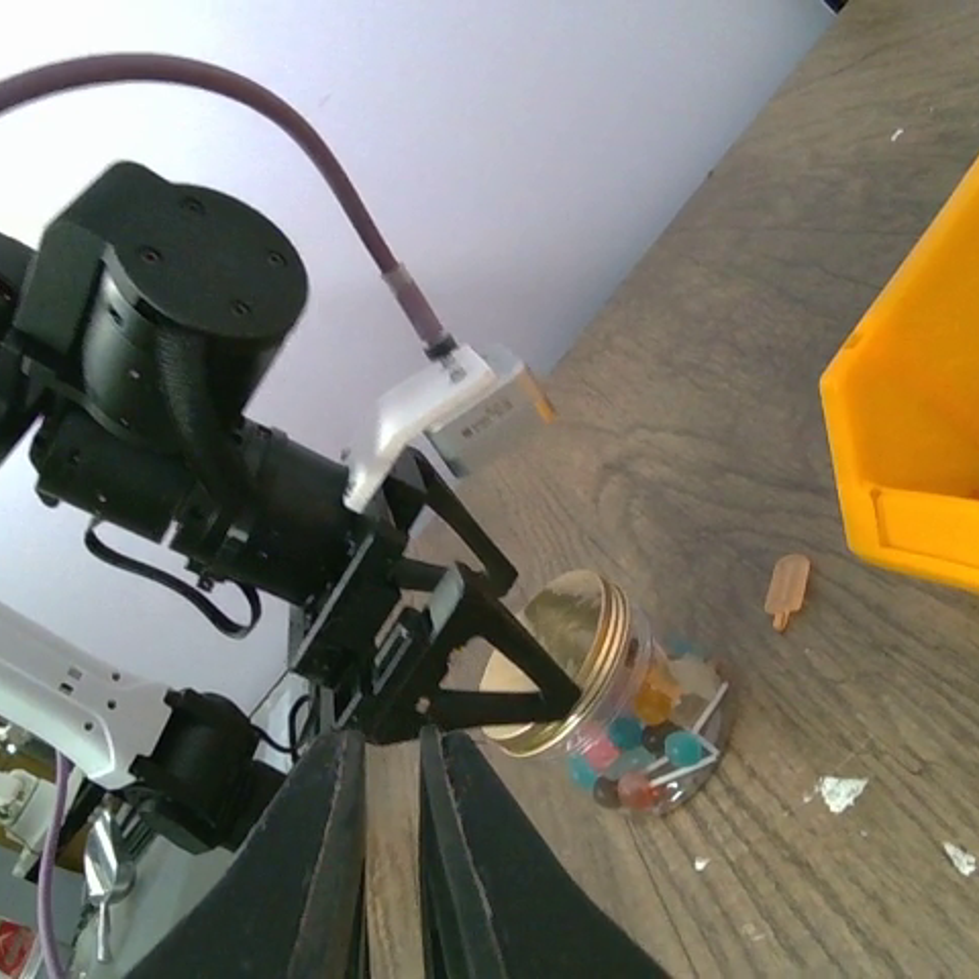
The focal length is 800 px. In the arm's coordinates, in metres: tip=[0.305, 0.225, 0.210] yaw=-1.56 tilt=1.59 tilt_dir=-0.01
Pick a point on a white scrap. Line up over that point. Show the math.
White scrap: pixel (963, 861)
Spot straight below the gripper: right of the picture
Offset right in the picture: about 0.013 m, ignoring height (the point only appears left of the landing spot because of the viewpoint)
Offset up in the picture: about 0.090 m
Picture right, in the arm's axes = (cos(yaw), sin(yaw)) = (cos(-1.56), sin(-1.56)) = (0.011, -1.000)
Picture up, in the arm's axes = (-sin(yaw), cos(yaw)) = (1.000, 0.011)
Move = offset right * picture right + offset up * picture up = 0.013 * (0.011, -1.000) + 0.090 * (1.000, 0.011) = (0.090, -0.012) m
Target = tip + move = (0.305, 0.225) + (0.090, -0.012) = (0.395, 0.213) m
Distance to move = sqrt(0.090^2 + (-0.012)^2) = 0.091 m
Lined up to begin with (within 0.02 m)? 0.091 >= 0.02, so no
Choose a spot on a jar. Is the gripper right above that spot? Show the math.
Jar: pixel (641, 739)
Spot straight below the gripper: right of the picture
Offset right in the picture: about -0.053 m
Offset up in the picture: about 0.183 m
Picture right, in the arm's axes = (cos(yaw), sin(yaw)) = (cos(-1.56), sin(-1.56)) = (0.011, -1.000)
Picture up, in the arm's axes = (-sin(yaw), cos(yaw)) = (1.000, 0.011)
Move = offset right * picture right + offset up * picture up = -0.053 * (0.011, -1.000) + 0.183 * (1.000, 0.011) = (0.182, 0.055) m
Target = tip + move = (0.305, 0.225) + (0.182, 0.055) = (0.487, 0.280) m
Distance to move = sqrt(0.182^2 + 0.055^2) = 0.190 m
Lined up (within 0.02 m)? 0.190 >= 0.02, so no
